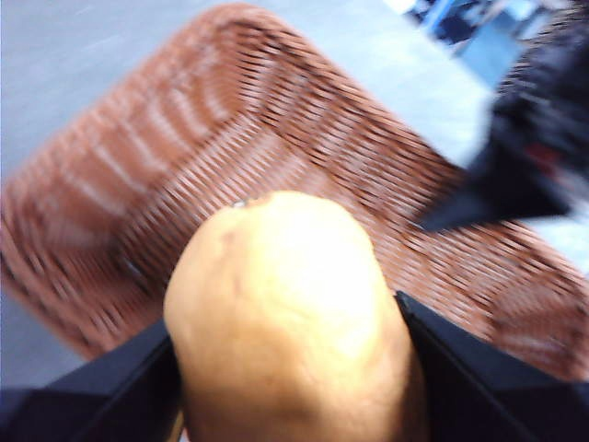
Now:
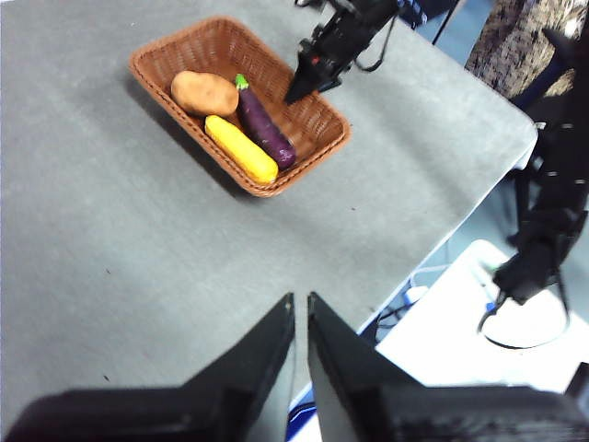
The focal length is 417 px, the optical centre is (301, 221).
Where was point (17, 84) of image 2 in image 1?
out of view
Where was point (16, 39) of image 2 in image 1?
out of view
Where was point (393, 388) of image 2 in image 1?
on the gripper
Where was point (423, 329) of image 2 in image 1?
out of view
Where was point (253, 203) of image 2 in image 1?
hidden
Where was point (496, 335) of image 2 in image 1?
out of view
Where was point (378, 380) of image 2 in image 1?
on the gripper
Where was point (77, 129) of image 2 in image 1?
out of view
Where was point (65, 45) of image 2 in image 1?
out of view
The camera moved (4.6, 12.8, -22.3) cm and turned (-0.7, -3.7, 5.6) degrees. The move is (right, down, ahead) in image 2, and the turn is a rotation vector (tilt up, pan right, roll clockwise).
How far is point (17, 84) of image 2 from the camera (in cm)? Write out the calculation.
Same point in image 1: out of view, so can't triangulate
Depth ≈ 60.7 cm
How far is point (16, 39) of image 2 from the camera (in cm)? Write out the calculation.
Same point in image 1: out of view, so can't triangulate
Depth ≈ 65.2 cm
